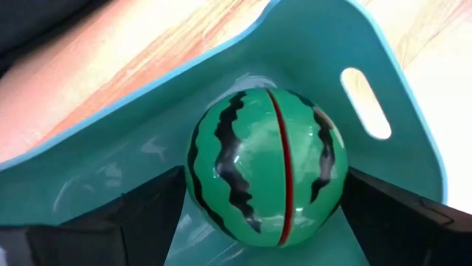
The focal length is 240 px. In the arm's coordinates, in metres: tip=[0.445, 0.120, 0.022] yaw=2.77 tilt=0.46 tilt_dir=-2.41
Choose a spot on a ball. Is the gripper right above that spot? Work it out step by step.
Ball: pixel (266, 163)
Spot straight below the gripper: (260, 174)
Offset right in the image ≈ -0.007 m, ignoring height (the point only appears right of the landing spot because of the viewpoint)
Offset up in the image ≈ 0.008 m
Image right, in the arm's axes = (cos(yaw), sin(yaw)) = (cos(2.77), sin(2.77)) = (-0.932, 0.363)
Image up, in the arm's axes = (-sin(yaw), cos(yaw)) = (-0.363, -0.932)
Move = offset right × image right + offset up × image up = -0.007 × (-0.932, 0.363) + 0.008 × (-0.363, -0.932) = (0.004, -0.010) m
New position = tip + move = (0.445, 0.120) + (0.004, -0.010) = (0.449, 0.110) m
Distance to move = √(0.004² + (-0.010)²) = 0.011 m
Lined up (within 0.02 m)? 0.011 < 0.02, so yes
